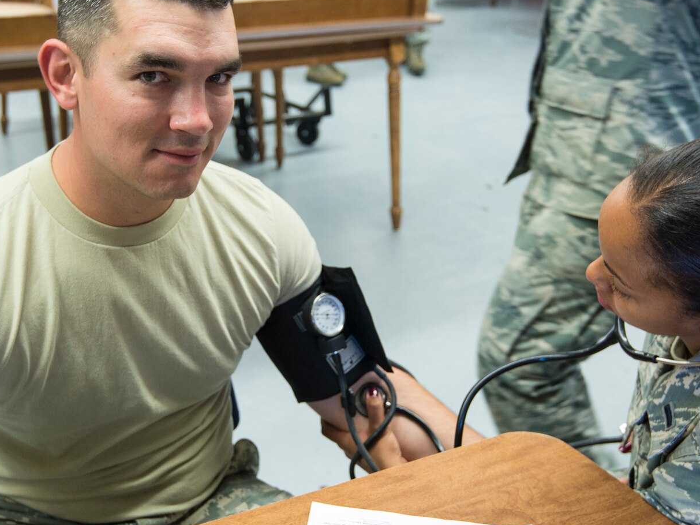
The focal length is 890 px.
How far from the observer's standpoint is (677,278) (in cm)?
91

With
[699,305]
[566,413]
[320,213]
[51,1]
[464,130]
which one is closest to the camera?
[699,305]

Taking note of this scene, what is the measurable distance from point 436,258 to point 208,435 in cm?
179

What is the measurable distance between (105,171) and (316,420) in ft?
3.96

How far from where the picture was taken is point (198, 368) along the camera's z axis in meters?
1.18

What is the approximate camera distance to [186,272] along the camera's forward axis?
3.74ft

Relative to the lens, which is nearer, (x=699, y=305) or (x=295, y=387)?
(x=699, y=305)

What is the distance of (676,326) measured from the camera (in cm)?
95

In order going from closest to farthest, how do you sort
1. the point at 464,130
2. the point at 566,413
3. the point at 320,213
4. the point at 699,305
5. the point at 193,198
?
1. the point at 699,305
2. the point at 193,198
3. the point at 566,413
4. the point at 320,213
5. the point at 464,130

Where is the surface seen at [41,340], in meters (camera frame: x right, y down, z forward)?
(-0.36, 0.09, 1.05)

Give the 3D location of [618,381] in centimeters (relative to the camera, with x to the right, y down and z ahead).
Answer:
(72, 32, 232)

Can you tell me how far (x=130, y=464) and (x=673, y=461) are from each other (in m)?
0.69

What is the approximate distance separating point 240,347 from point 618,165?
821 millimetres

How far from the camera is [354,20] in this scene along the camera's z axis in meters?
2.81

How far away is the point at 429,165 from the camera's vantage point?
151 inches

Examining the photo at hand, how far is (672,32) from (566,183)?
0.33 m

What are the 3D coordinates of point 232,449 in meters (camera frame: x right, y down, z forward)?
(-0.18, 0.28, 1.34)

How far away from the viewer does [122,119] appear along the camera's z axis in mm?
984

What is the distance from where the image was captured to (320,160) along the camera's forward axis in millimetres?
3866

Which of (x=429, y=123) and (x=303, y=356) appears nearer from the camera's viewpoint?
(x=303, y=356)

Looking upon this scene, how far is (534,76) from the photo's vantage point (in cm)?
185

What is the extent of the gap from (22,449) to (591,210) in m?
1.07

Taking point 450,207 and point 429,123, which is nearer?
point 450,207
